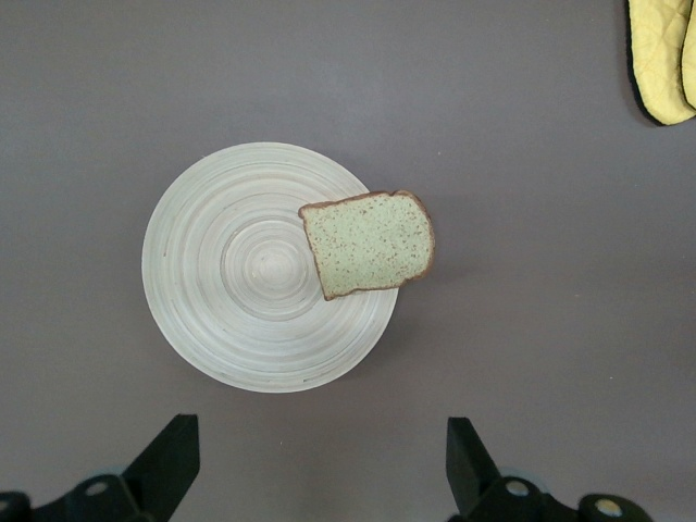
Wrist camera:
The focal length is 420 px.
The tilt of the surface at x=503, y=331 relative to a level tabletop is 0 degrees.
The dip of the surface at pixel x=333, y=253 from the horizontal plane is 18 degrees.
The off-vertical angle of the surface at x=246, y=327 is 79 degrees.
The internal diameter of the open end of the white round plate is 27.7 cm.
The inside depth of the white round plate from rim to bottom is 2.8 cm.
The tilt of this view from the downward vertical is 10 degrees.
